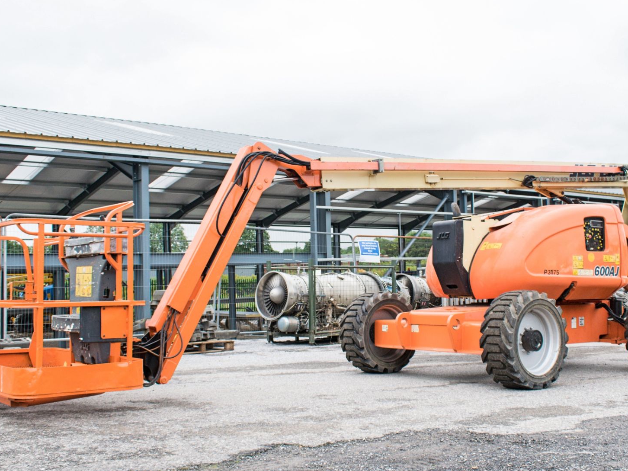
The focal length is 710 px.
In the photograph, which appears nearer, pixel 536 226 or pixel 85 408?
pixel 85 408

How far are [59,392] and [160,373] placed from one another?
3.58ft

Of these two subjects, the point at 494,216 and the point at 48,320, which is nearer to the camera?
the point at 494,216

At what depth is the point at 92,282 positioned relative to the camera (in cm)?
701

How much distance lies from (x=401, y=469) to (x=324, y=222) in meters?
15.7

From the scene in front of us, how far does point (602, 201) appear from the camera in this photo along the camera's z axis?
92.0 ft

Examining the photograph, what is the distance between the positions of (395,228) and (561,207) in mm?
24282

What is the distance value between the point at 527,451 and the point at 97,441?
343cm

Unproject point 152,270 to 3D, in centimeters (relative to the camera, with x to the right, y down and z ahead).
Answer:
(-397, 85, 1741)

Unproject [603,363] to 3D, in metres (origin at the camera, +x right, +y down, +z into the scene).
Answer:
(4.55, 2.01, 11.03)

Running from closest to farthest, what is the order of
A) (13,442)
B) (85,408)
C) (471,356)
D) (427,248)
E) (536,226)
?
(13,442), (85,408), (536,226), (471,356), (427,248)

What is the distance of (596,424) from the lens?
6297mm

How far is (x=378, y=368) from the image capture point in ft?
32.4

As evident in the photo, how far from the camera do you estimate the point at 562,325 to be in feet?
28.6

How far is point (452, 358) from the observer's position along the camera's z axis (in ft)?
38.9

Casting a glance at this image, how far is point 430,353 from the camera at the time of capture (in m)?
12.8

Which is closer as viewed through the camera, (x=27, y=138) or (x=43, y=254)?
(x=43, y=254)

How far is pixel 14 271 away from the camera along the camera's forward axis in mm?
14270

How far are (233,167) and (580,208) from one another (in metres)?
4.84

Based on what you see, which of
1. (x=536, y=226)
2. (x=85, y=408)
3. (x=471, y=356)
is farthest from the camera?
(x=471, y=356)

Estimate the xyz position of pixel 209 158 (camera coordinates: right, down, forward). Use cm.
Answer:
(-277, -204, 1878)

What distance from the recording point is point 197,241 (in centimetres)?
763

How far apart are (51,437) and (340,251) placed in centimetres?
1543
